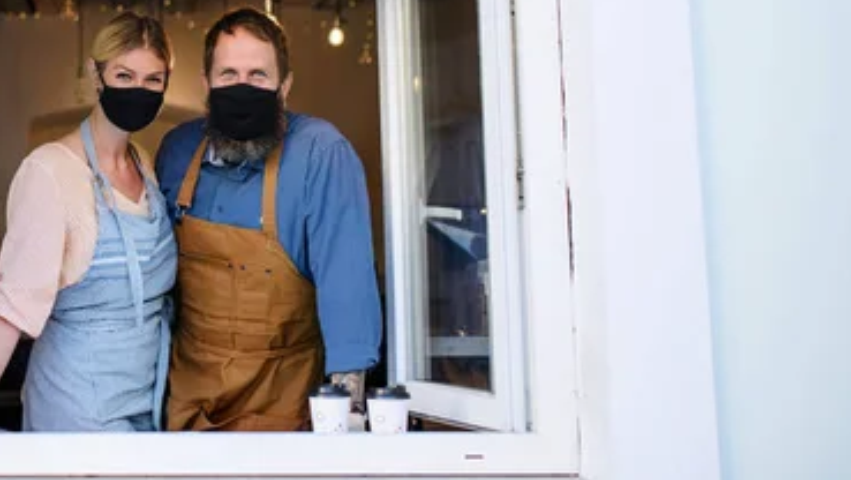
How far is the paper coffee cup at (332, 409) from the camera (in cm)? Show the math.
Endpoints: (329, 383), (329, 434)
Real size ≈ 11.4 cm
Size in pixels = 434 - 383 = 51 px
Focal length ≈ 1620 px
Depth = focal length · real size / size in pixels = 1620 · 11.4 / 51 = 362.1 cm
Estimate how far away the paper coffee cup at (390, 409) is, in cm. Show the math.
Endpoints: (388, 385), (388, 434)
Real size ≈ 10.9 cm
Size in pixels = 434 - 385 = 49 px
Depth = focal length · real size / size in pixels = 1620 · 10.9 / 49 = 360.4 cm
